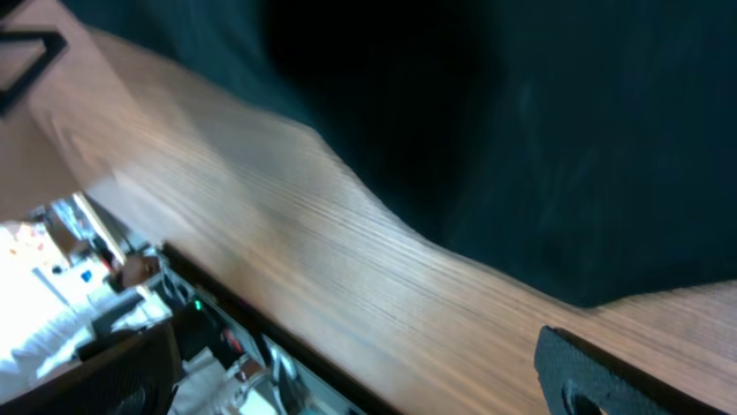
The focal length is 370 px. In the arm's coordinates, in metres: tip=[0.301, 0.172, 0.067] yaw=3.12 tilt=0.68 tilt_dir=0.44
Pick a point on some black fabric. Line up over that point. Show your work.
Black fabric: pixel (517, 137)
Spot straight below the gripper: (487, 190)
Error right in the picture: about 0.005 m
Error up in the picture: about 0.024 m
Picture right, in the arm's axes = (cos(yaw), sin(yaw)) = (cos(3.12), sin(3.12)) = (-1.000, 0.022)
Picture up, in the arm's axes = (-sin(yaw), cos(yaw)) = (-0.022, -1.000)
Move = error right * picture right + error up * picture up = 0.005 * (-1.000, 0.022) + 0.024 * (-0.022, -1.000) = (-0.006, -0.024) m
Goal = tip + move = (0.301, 0.172) + (-0.006, -0.024) = (0.295, 0.148) m
Distance to move = sqrt((-0.006)^2 + (-0.024)^2) = 0.025 m
Lined up already (within 0.02 m)? 0.025 >= 0.02, so no
